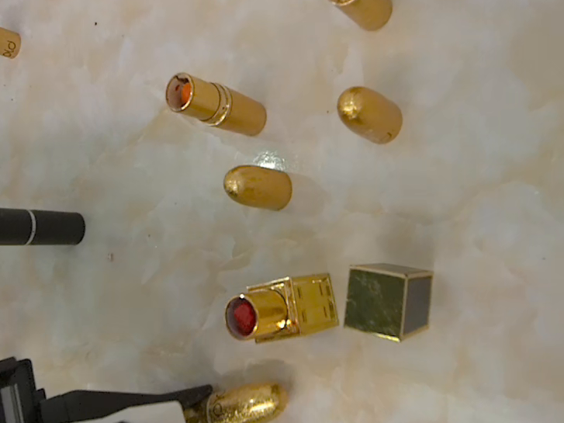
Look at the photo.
Depth-wise, of the black lipstick @ [6, 228] and the spot at pixel [417, 140], the nearer is the spot at pixel [417, 140].
From the viewpoint of this photo, the spot at pixel [385, 227] is 0.23 meters away.
From the look of it, the spot at pixel [102, 17] is 0.34 meters from the camera.
The camera is separated from the spot at pixel [430, 129] by 0.23 meters.
